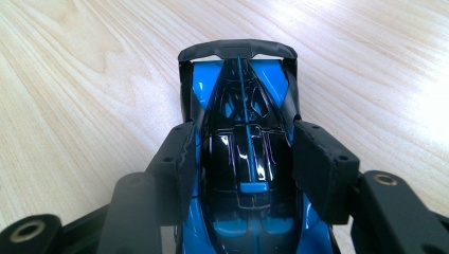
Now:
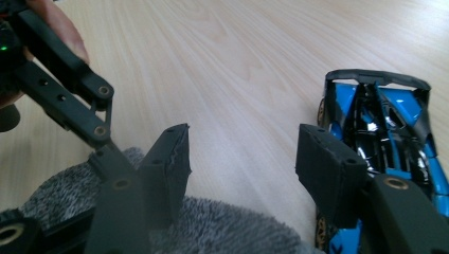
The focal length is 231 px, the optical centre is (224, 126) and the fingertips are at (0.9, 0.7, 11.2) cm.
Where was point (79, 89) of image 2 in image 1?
out of view
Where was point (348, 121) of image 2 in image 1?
[208, 115]
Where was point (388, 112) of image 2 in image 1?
[252, 96]
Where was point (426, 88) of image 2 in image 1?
[292, 56]
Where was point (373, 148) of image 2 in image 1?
[229, 154]
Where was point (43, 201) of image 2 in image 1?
out of view
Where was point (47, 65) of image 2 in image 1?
out of view
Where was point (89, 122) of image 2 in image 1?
out of view
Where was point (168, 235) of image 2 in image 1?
out of view
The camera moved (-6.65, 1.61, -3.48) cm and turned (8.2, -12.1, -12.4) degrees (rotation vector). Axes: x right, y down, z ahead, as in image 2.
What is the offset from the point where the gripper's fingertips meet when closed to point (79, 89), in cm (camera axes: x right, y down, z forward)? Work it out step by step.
Same point in image 1: out of view, so can't triangulate
Depth by eye ≈ 12.1 cm
Right of the camera = (x - centre x) · depth / focal length = (79 - 224) · 12.1 / 231 = -7.6 cm
Down from the camera = (y - centre y) · depth / focal length = (89 - 126) · 12.1 / 231 = -1.9 cm
Offset = (right, down, depth) - fingertips = (-7.6, -1.9, 12.1) - (0.9, 0.7, 11.2) = (-8.5, -2.6, 0.9) cm
If I closed now, would that point be between the fingertips? no
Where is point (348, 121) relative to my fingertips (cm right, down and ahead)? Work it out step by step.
Same point in image 1: (208, 115)
Lens distortion: small
With the camera's turn undone = (208, 115) rotated by (-8.2, 12.1, 12.4) degrees = (256, 150)
Disparity in x = 256 - 348 = -92 px
Pixels from centre = 256 - 224 = 32 px
Depth = (focal length · move right - pixels from centre · move ahead) / disparity = (231 · (-6.65) - 32 · (-3.48)) / (-92) = (-1536.15 - (-111.36)) / (-92) = -1424.79 / (-92) = 15.5 cm
Right of the camera = (x - centre x) · depth / focal length = (348 - 224) · 15.5 / 231 = 8.3 cm
Down from the camera = (y - centre y) · depth / focal length = (121 - 126) · 15.5 / 231 = -0.3 cm
Offset = (right, down, depth) - fingertips = (8.3, -0.3, 15.5) - (0.9, 0.7, 11.2) = (7.4, -1.0, 4.3) cm
If I closed now, would that point be between the fingertips? no
